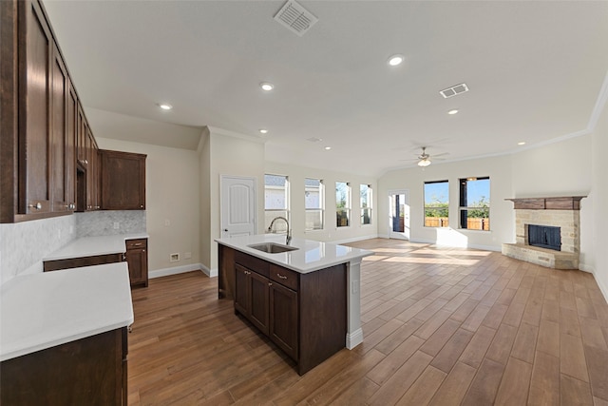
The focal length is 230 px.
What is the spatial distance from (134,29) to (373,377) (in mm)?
3512

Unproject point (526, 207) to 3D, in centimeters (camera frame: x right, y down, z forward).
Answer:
(559, 12, 576)

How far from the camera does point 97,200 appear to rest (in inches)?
139

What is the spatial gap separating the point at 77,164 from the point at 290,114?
2.70 meters

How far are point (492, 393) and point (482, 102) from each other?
11.4 ft

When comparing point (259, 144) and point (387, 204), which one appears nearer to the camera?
point (259, 144)

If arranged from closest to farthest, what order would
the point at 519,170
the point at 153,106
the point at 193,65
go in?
the point at 193,65, the point at 153,106, the point at 519,170

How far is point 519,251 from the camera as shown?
221 inches

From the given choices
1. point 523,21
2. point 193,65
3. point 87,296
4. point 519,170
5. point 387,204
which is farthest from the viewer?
point 387,204

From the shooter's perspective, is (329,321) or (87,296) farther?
(329,321)

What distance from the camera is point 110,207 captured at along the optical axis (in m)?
3.83

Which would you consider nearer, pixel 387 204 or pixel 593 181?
pixel 593 181

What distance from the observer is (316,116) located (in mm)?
3836

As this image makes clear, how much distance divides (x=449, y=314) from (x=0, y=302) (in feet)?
12.9

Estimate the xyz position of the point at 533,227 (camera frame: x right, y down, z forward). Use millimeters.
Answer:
(5834, 628, 5836)

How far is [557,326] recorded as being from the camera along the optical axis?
103 inches

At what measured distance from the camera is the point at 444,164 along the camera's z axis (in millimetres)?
7582

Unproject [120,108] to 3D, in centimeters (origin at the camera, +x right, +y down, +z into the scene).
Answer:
(-279, -143, 349)

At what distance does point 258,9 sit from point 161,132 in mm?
3429

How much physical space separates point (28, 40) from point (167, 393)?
7.43 ft

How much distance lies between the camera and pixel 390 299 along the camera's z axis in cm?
339

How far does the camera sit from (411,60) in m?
2.33

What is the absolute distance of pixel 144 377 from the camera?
190 cm
